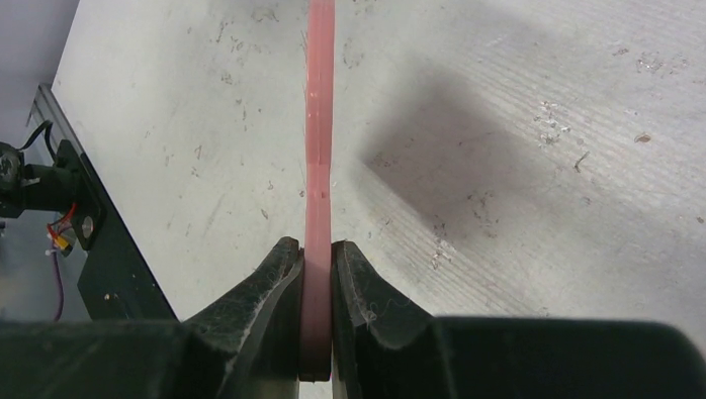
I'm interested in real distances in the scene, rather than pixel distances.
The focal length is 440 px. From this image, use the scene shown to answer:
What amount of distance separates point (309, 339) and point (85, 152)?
0.638m

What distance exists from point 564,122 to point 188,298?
0.358m

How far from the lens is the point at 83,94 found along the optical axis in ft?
2.086

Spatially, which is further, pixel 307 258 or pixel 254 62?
pixel 254 62

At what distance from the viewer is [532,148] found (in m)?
0.245

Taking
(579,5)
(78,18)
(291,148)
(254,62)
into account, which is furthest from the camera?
(78,18)

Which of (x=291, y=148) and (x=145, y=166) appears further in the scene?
(x=145, y=166)

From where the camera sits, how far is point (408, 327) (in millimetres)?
77

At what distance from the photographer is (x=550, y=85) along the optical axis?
24.2 centimetres

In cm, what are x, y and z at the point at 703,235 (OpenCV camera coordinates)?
(15.2, 1.6, 19.9)

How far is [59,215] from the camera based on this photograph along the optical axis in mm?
644

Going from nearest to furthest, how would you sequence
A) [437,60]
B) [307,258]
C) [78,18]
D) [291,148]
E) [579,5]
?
[307,258] → [579,5] → [437,60] → [291,148] → [78,18]

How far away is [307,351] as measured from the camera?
0.113m

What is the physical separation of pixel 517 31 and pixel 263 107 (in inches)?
8.45

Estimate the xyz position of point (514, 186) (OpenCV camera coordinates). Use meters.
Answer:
(0.089, -0.007, 0.248)

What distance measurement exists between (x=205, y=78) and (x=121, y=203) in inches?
8.14

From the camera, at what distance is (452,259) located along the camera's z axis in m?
0.265

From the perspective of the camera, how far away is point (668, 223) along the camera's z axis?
206 millimetres

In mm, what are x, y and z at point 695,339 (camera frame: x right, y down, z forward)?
(147, 60, 197)

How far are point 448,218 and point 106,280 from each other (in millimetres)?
456

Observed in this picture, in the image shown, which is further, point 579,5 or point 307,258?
point 579,5

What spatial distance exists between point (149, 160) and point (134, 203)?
5.8 cm

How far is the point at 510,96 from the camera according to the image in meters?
0.254
